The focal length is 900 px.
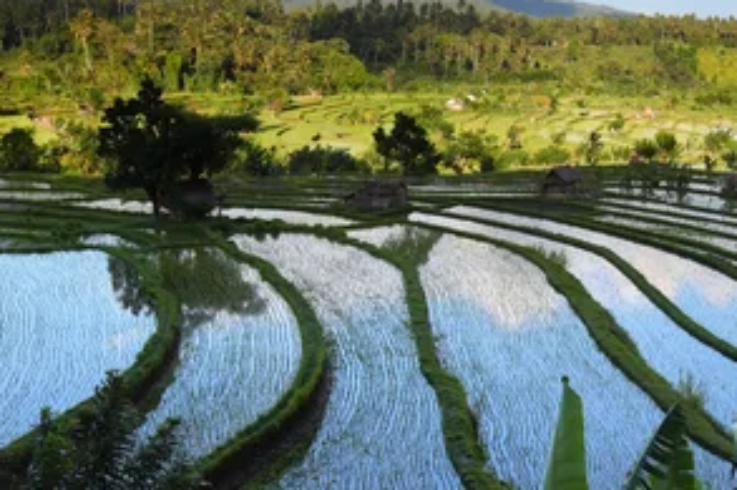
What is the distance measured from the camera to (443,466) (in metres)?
12.8

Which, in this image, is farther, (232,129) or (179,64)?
(179,64)

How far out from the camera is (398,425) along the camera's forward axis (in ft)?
46.7

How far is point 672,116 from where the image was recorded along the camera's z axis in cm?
6490

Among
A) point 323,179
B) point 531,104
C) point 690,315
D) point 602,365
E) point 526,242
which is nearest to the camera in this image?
point 602,365

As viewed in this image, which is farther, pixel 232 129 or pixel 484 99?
pixel 484 99

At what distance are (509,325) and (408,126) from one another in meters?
25.1

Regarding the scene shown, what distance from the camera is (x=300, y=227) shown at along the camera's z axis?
29.9 metres

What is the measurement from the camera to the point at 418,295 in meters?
21.2

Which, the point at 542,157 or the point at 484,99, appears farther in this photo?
the point at 484,99

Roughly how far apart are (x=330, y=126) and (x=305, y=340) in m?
42.7

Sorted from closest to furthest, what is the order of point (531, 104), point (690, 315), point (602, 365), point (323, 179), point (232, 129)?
point (602, 365) → point (690, 315) → point (232, 129) → point (323, 179) → point (531, 104)

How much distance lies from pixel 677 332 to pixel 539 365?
13.1 ft

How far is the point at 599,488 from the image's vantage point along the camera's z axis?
38.4 feet

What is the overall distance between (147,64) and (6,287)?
53204 mm

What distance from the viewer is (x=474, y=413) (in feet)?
48.3

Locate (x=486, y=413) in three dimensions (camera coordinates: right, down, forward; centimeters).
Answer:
(197, 279, 1478)

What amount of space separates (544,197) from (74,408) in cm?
2503

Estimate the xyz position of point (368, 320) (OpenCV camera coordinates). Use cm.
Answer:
(4, 165, 1996)

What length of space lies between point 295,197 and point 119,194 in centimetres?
758

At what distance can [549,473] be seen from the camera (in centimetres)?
409

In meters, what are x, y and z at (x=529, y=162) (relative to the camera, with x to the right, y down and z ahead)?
(8.83, -4.54, 48.64)

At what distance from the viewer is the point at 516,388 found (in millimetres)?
15899
